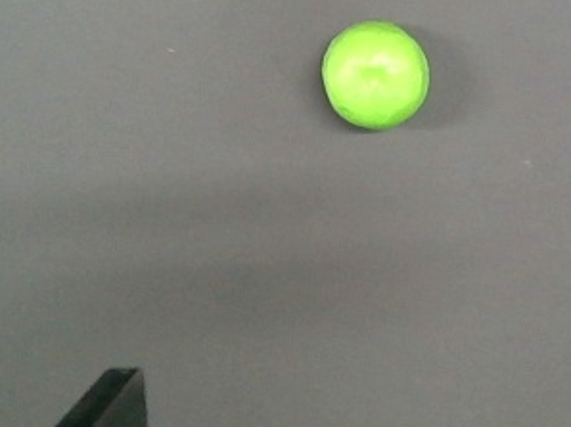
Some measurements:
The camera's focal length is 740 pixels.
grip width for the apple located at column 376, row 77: 7.8 centimetres
